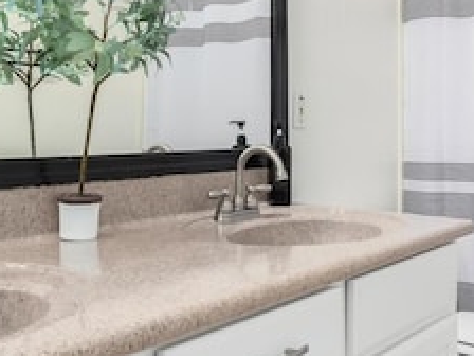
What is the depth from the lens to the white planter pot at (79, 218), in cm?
121.6
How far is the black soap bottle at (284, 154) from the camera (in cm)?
182.7
